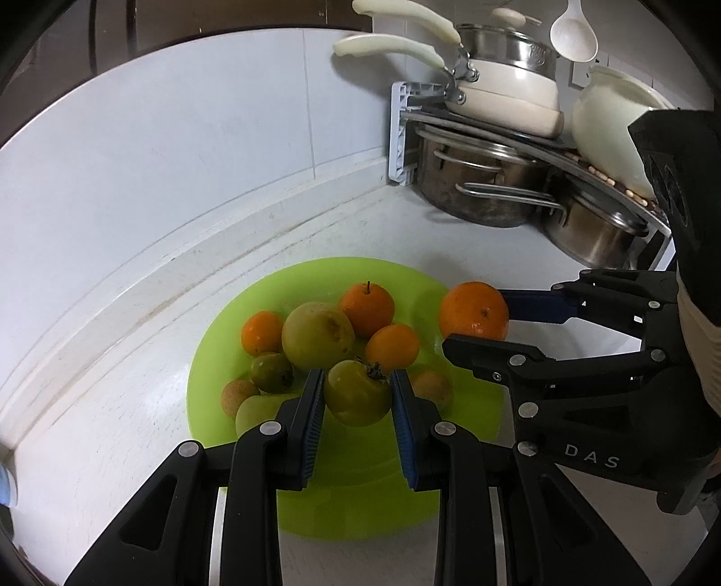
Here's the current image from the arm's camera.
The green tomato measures 29 mm across.
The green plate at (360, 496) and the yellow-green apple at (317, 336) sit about 97 mm from each other.
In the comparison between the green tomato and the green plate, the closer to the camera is the green tomato.
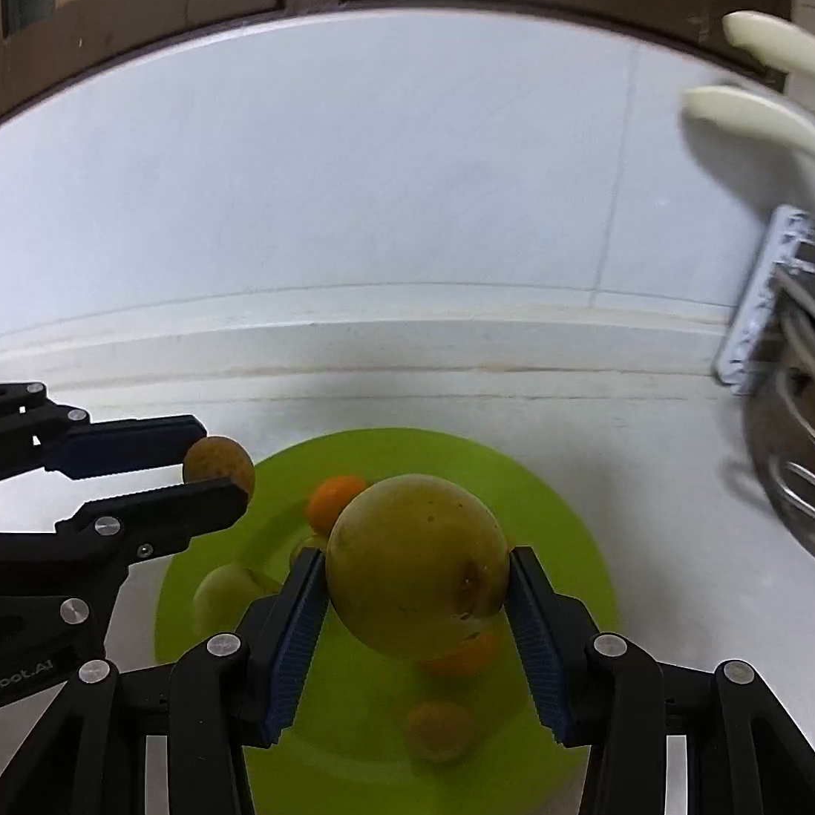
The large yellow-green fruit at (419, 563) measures 44 mm across.
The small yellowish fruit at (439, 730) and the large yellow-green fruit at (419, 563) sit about 103 mm from each other.
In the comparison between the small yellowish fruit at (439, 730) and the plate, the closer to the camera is the small yellowish fruit.
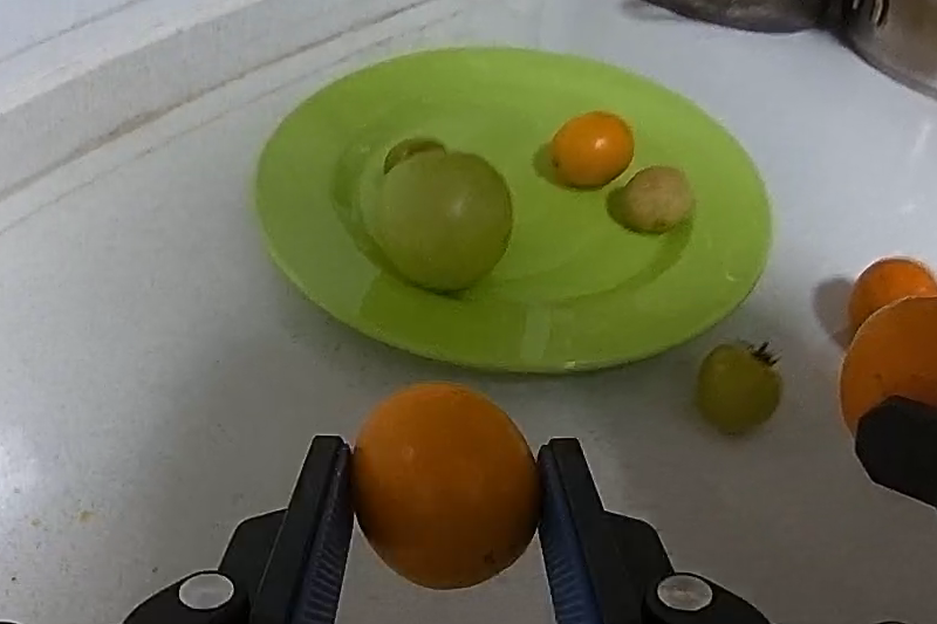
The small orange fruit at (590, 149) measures 39 mm across.
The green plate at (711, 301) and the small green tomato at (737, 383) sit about 41 mm from each other.
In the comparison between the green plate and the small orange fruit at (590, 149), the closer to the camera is the green plate.
